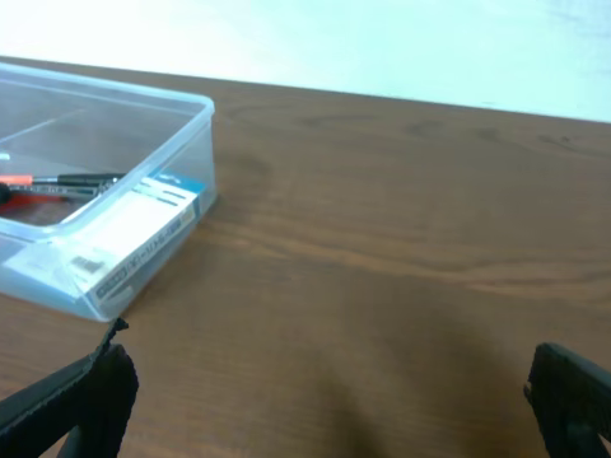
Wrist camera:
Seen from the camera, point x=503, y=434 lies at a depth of 24 cm.
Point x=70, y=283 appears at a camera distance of 29 cm.
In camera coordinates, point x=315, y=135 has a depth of 50 cm.
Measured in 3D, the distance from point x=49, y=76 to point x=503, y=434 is 47 cm.
